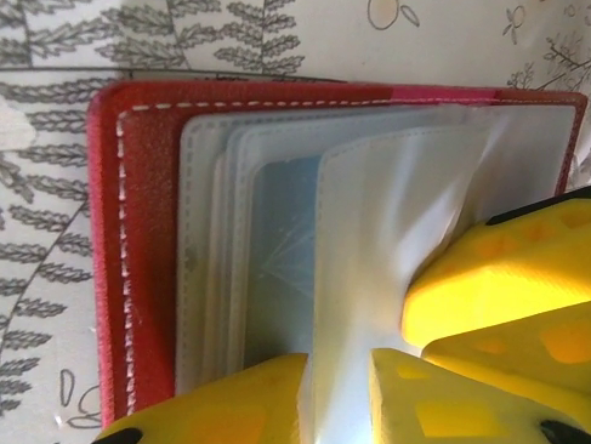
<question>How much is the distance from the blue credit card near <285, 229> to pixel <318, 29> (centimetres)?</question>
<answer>3.6</answer>
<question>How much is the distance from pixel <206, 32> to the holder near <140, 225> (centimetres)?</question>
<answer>3.0</answer>
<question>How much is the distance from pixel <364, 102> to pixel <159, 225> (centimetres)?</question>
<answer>4.6</answer>
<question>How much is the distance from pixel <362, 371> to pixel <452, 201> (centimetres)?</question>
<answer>4.9</answer>
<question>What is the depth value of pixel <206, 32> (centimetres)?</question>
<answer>7.1</answer>
